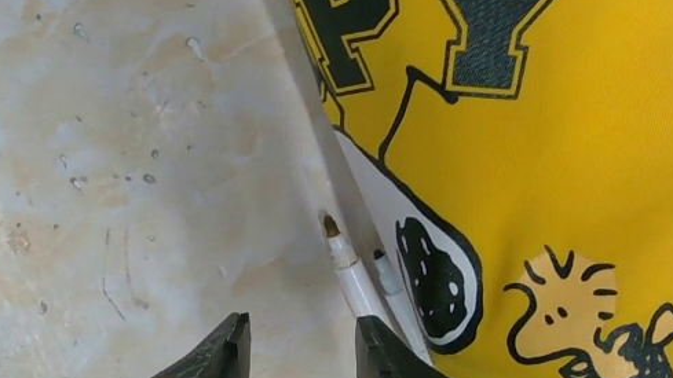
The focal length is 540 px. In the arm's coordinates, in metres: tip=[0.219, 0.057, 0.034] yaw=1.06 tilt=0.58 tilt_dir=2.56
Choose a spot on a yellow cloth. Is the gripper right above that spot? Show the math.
Yellow cloth: pixel (566, 121)
Spot straight below the gripper: (301, 289)
Error right in the image ≈ 0.049 m
Error up in the image ≈ 0.057 m
Image right, in the arm's axes = (cos(yaw), sin(yaw)) = (cos(1.06), sin(1.06)) = (0.489, 0.872)
Image up, in the arm's axes = (-sin(yaw), cos(yaw)) = (-0.872, 0.489)
Move = error right × image right + error up × image up = 0.049 × (0.489, 0.872) + 0.057 × (-0.872, 0.489) = (-0.026, 0.071) m
Goal = tip + move = (0.219, 0.057) + (-0.026, 0.071) = (0.193, 0.128) m
Distance to move = √((-0.026)² + 0.071²) = 0.076 m
Lined up (within 0.02 m)? 0.076 ≥ 0.02, so no
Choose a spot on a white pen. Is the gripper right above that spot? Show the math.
White pen: pixel (350, 274)
Spot straight below the gripper: (301, 289)
Error right in the image ≈ 0.015 m
Error up in the image ≈ 0.006 m
Image right, in the arm's axes = (cos(yaw), sin(yaw)) = (cos(1.06), sin(1.06)) = (0.489, 0.872)
Image up, in the arm's axes = (-sin(yaw), cos(yaw)) = (-0.872, 0.489)
Move = error right × image right + error up × image up = 0.015 × (0.489, 0.872) + 0.006 × (-0.872, 0.489) = (0.002, 0.016) m
Goal = tip + move = (0.219, 0.057) + (0.002, 0.016) = (0.221, 0.073) m
Distance to move = √(0.002² + 0.016²) = 0.016 m
Lined up (within 0.02 m)? 0.016 < 0.02, so yes
